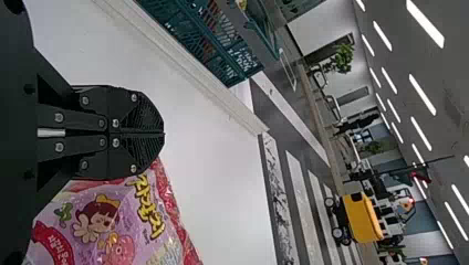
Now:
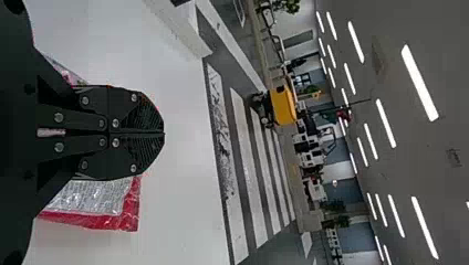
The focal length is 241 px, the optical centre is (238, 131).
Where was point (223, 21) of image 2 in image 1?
[276, 87]
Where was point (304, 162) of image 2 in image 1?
[377, 232]
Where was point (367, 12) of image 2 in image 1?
[431, 64]
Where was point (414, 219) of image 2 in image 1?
out of view
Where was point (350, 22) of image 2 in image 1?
[410, 75]
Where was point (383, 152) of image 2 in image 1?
out of view
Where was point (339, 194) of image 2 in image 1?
out of view
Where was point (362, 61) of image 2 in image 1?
[433, 113]
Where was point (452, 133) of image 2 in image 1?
out of view
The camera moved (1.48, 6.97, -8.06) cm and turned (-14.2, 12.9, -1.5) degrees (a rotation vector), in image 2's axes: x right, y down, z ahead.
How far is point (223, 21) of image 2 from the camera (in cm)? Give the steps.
Match in image 1: (276, 87)
Lens distortion: small
Without the rotation = (276, 87) rotated by (14.2, -12.9, 1.5) degrees = (224, 22)
Disparity in x = 224 - 223 = 1 px, too small to triangulate
Estimated depth ≈ 433.4 cm
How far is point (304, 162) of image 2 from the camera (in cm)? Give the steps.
Match in image 1: (377, 232)
Lens distortion: small
Without the rotation = (377, 232) rotated by (14.2, -12.9, 1.5) degrees = (304, 164)
Disparity in y = 164 - 162 = 2 px, too small to triangulate
Estimated depth ≈ 922.4 cm
